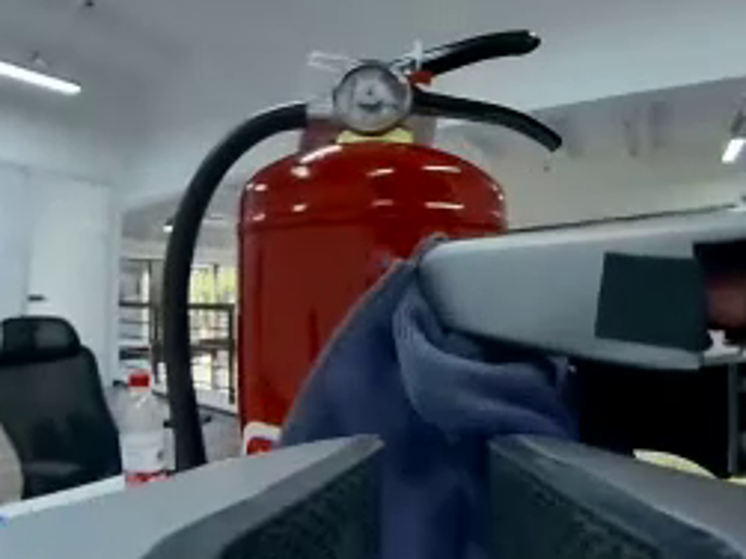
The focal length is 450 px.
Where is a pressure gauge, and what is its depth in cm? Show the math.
Location: (373, 96)
Endpoints: (334, 99), (411, 99)
Span in the image = 411 - 334 = 77 px
True span ≈ 3.5 cm
Distance from the camera = focal length · true span / span in the image = 450 · 3.5 / 77 = 20.5 cm
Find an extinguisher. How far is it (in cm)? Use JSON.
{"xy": [367, 191], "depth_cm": 16.1}
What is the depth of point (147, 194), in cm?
442.8
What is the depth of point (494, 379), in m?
0.106
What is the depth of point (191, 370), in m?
0.193
